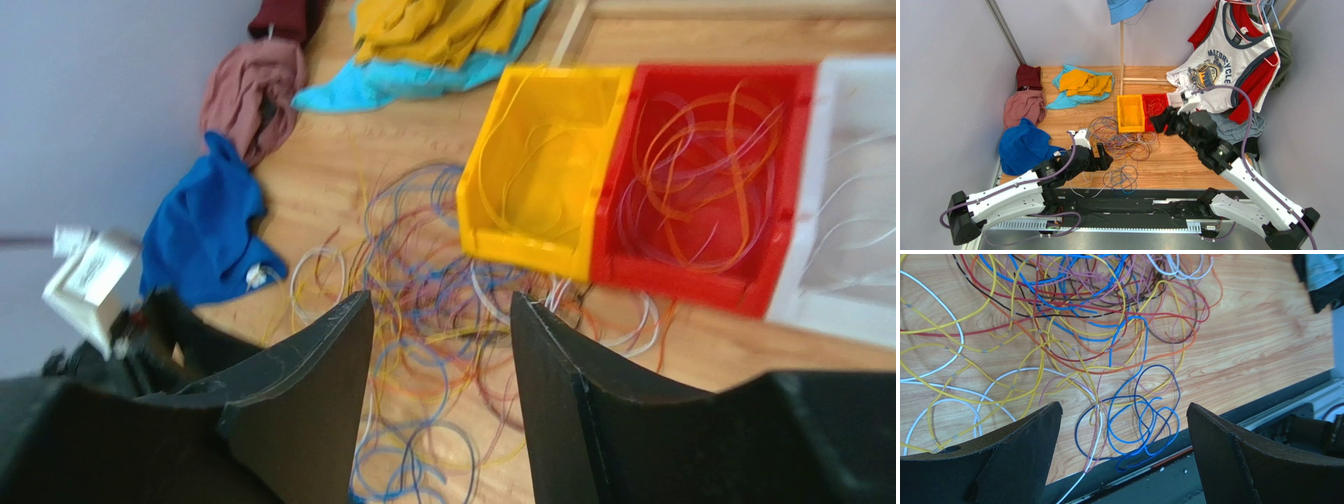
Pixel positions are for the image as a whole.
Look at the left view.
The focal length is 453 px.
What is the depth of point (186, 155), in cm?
74.0
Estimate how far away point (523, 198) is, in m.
0.458
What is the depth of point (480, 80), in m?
0.521
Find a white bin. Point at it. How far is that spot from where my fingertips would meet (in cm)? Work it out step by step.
Where the fingertips would meet: pixel (440, 302), depth ≈ 14.9 cm
White bin: pixel (852, 241), depth ≈ 32.8 cm
Ahead = object depth - fingertip depth = 32.8 - 14.9 = 17.9 cm
Right of the fingertips ≈ 30.3 cm
Down from the fingertips ≈ -2.3 cm
Distance = sqrt(ahead^2 + right^2 + down^2) = sqrt(17.9^2 + 30.3^2 + (-2.3)^2) = 35.3 cm
